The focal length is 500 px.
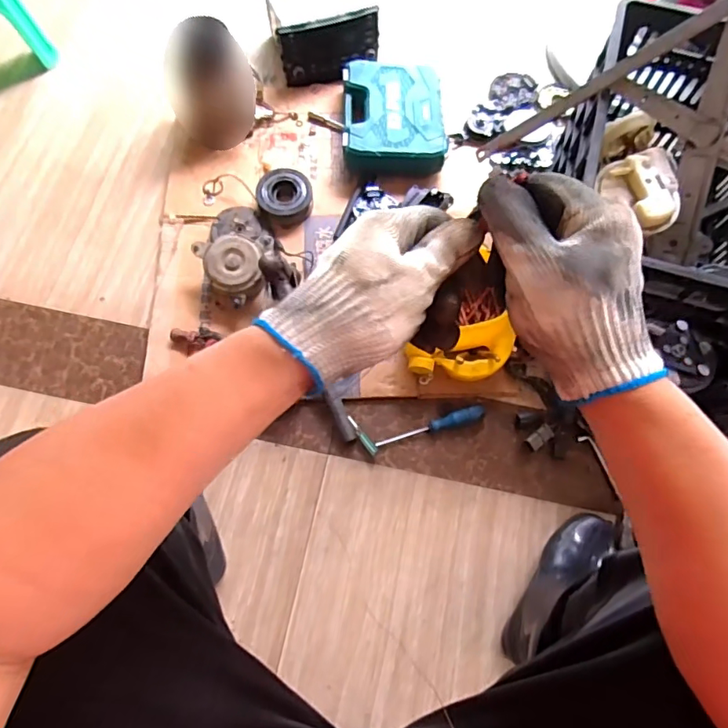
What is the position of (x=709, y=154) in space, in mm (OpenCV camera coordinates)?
(493, -297, 708)

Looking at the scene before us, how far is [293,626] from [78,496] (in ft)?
1.980

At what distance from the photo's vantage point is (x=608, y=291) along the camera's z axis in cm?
24.8

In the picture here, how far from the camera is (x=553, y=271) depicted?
0.254 m

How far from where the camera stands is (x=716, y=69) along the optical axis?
66.1 cm

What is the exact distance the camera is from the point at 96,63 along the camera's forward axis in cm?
115.1

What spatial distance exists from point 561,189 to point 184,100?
96.5 centimetres

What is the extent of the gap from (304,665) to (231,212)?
79.2 centimetres

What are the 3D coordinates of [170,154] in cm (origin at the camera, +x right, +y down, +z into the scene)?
(-39.7, -43.0, 104.7)

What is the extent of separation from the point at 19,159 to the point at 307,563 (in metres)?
1.009

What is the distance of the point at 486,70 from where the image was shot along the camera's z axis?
1128mm

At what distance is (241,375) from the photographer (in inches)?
10.18

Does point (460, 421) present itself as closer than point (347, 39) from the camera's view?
Yes

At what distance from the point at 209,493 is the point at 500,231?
0.674m

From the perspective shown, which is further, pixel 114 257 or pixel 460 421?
pixel 114 257

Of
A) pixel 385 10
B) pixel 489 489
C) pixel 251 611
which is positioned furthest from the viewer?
pixel 385 10

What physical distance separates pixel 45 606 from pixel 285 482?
0.580 metres

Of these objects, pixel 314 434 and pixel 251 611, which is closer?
pixel 251 611

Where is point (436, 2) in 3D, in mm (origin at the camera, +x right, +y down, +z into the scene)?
(173, -858, 1205)

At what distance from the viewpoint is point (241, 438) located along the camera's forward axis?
0.904 feet

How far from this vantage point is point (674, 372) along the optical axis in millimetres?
662

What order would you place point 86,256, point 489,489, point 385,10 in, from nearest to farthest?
point 489,489
point 86,256
point 385,10

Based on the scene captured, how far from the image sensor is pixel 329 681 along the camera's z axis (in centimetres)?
70.7
